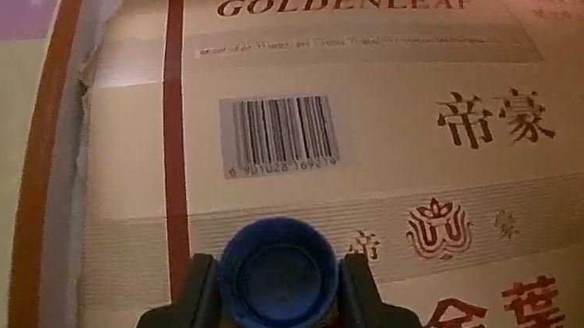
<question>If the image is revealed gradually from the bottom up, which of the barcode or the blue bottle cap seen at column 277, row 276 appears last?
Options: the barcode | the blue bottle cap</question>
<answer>the barcode</answer>
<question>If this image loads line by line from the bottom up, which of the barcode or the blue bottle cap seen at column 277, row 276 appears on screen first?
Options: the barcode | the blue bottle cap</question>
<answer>the blue bottle cap</answer>
